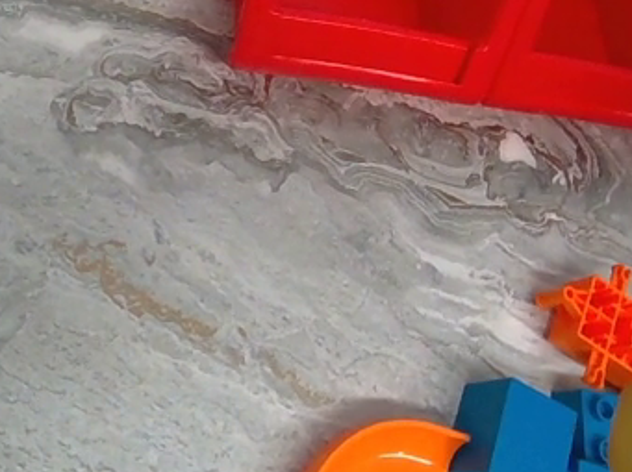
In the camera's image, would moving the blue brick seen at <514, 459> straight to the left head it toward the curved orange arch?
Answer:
Yes
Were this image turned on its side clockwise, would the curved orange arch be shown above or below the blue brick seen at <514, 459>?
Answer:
Above
